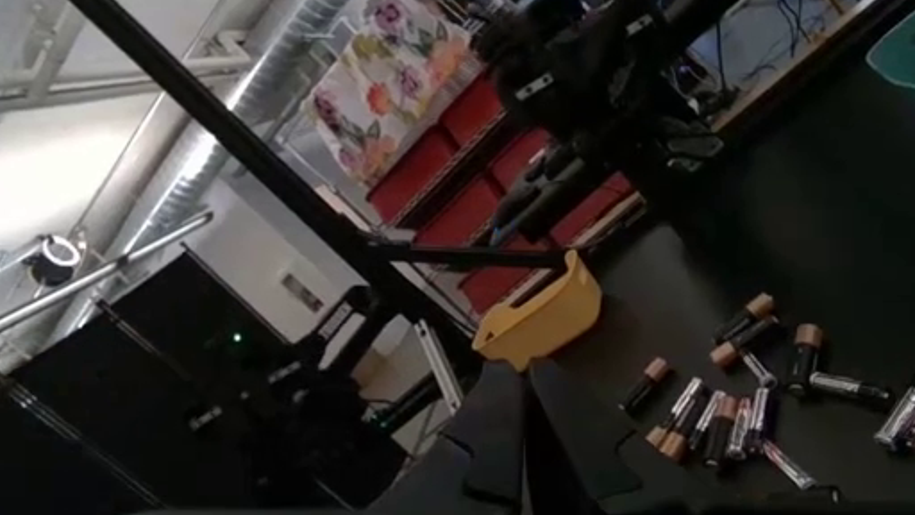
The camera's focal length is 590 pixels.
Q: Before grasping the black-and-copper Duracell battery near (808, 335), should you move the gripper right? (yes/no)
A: Yes.
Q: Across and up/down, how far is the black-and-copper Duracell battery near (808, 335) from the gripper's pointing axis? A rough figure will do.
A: Go 20 cm right and 10 cm down.
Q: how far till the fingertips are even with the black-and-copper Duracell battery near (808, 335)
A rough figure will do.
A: Around 22 cm forward.
